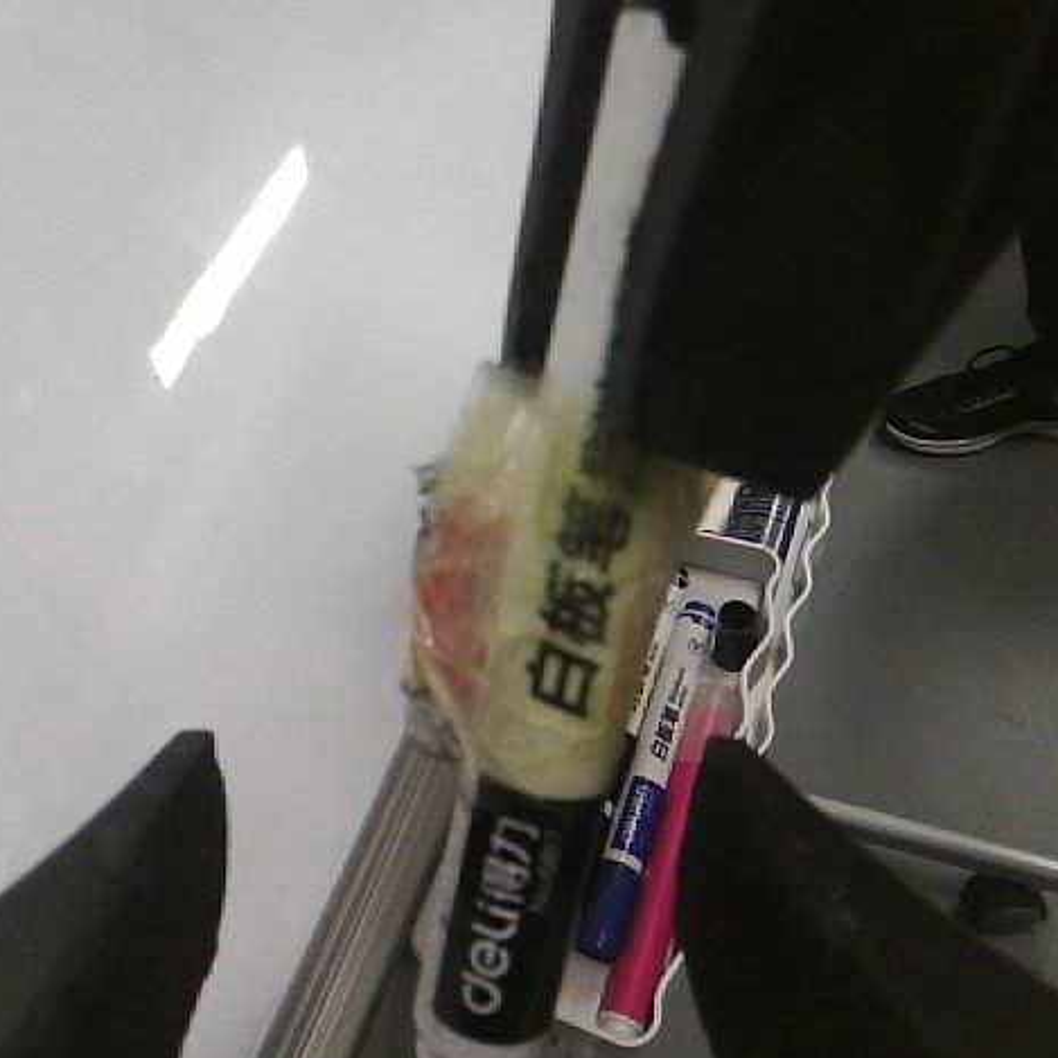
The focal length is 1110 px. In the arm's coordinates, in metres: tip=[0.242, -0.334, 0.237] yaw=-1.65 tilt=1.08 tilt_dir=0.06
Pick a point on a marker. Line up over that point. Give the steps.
Marker: at (626, 1009)
Going straight down, the gripper lands at: (450, 812)
Gap right in the image ≈ -0.004 m
Gap up in the image ≈ 0.059 m (measured parallel to the ground, though from here the point appears below the landing spot)
Image right, in the arm's axes = (cos(yaw), sin(yaw)) = (cos(-1.65), sin(-1.65)) = (-0.079, -0.997)
Image up, in the arm's axes = (-sin(yaw), cos(yaw)) = (0.997, -0.079)
Move = gap right * image right + gap up * image up = -0.004 * (-0.079, -0.997) + 0.059 * (0.997, -0.079) = (0.059, -0.001) m
New position = tip + move = (0.242, -0.334) + (0.059, -0.001) = (0.301, -0.335) m
Length of the move = sqrt(0.059^2 + (-0.001)^2) = 0.059 m
Already lined up (within 0.02 m)? 0.059 >= 0.02, so no
